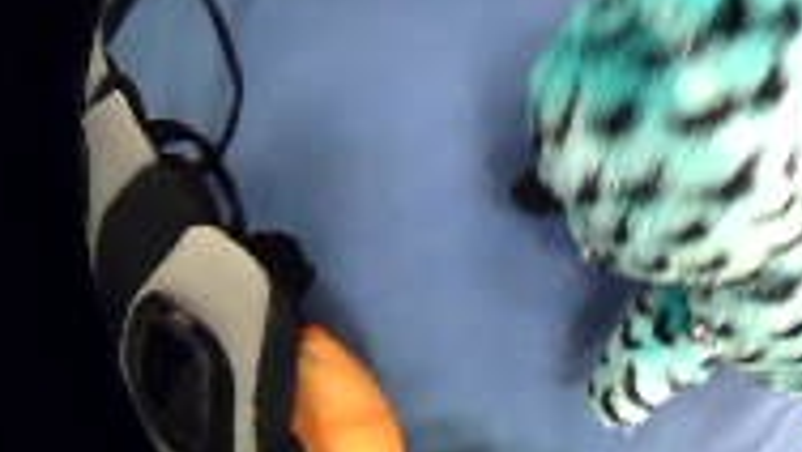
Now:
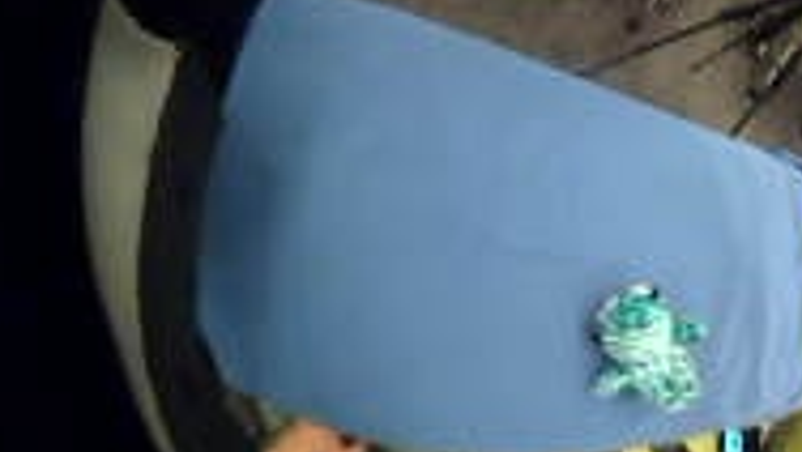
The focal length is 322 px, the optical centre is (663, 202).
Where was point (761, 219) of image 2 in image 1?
out of view
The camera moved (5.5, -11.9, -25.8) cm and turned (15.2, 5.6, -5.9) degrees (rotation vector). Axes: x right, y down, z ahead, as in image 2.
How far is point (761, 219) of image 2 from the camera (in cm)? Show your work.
Same point in image 1: out of view, so can't triangulate
Estimated depth: about 51.4 cm
